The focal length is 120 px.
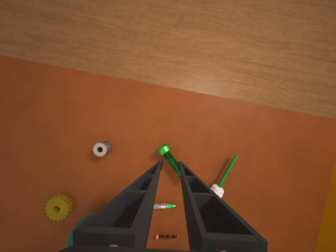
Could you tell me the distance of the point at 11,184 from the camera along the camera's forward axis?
261 mm

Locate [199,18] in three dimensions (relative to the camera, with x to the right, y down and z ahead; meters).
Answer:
(0.306, -1.055, 1.181)

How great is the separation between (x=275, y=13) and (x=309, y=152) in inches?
64.81

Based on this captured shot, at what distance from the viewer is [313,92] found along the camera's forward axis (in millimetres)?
1171

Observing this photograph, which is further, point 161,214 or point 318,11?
point 318,11

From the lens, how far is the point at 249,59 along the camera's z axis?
1.178m

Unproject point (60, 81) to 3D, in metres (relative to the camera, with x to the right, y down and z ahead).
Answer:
(-0.228, -0.094, 0.255)

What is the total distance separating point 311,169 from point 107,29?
1.679 meters

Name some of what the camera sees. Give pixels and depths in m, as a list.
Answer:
- screwdriver (218,188): 0.233 m
- bolt (169,157): 0.235 m
- gear (106,148): 0.234 m

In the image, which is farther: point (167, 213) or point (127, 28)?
point (127, 28)

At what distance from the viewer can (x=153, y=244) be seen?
25.7cm

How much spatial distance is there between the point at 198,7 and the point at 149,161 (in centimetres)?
158.6

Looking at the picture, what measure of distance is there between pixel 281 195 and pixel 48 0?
87.62 inches

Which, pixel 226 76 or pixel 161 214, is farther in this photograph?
pixel 226 76

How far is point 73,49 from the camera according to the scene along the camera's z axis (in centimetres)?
120.8

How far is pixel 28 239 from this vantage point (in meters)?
0.262

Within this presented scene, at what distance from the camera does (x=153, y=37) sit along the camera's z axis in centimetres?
119.2

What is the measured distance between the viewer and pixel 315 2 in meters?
1.158
